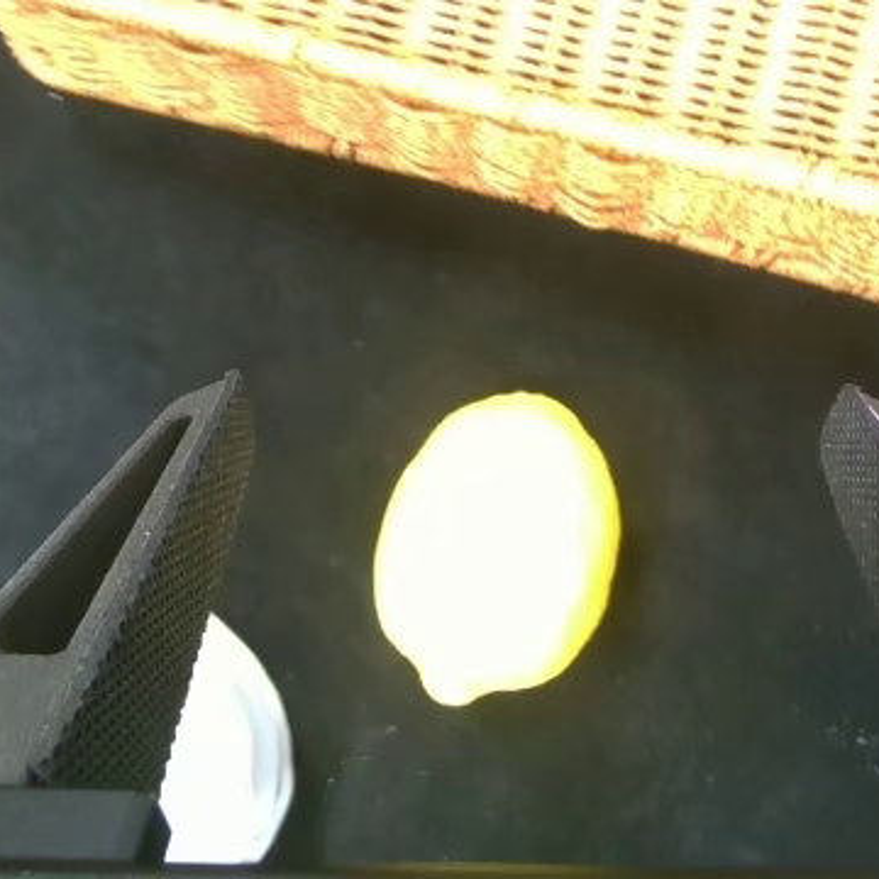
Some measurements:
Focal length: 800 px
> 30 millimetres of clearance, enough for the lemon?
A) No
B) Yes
A) No
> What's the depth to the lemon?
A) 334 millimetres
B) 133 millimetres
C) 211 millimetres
C) 211 millimetres
